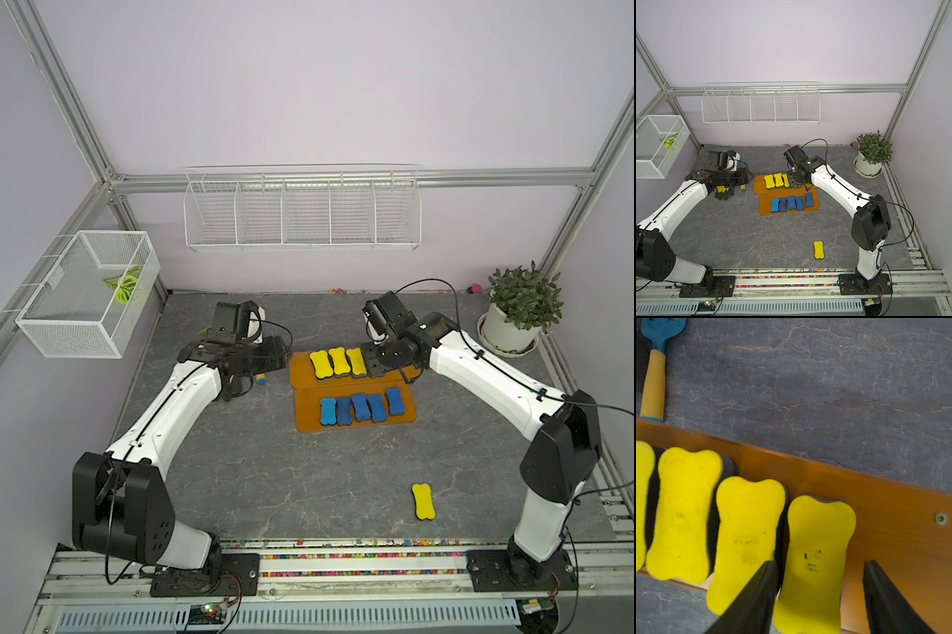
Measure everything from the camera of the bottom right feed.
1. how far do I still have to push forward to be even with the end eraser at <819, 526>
0.5 inches
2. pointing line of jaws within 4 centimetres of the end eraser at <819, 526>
Yes
